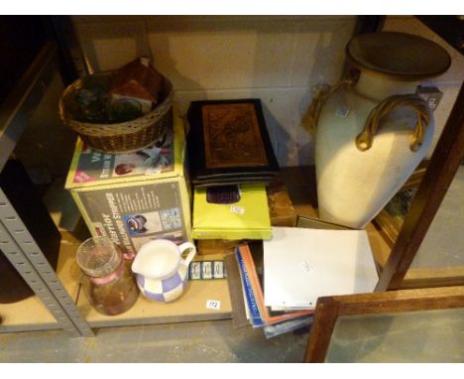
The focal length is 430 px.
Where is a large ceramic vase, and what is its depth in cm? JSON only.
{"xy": [375, 125], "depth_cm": 97.5}
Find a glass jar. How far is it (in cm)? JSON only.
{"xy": [106, 276], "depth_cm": 106.5}
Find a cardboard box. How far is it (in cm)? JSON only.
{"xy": [134, 191], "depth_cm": 103.0}
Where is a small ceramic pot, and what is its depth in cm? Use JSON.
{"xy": [163, 269], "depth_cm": 111.7}
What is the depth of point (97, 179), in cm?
101.0
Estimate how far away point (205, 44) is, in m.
1.200
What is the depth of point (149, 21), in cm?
114.5
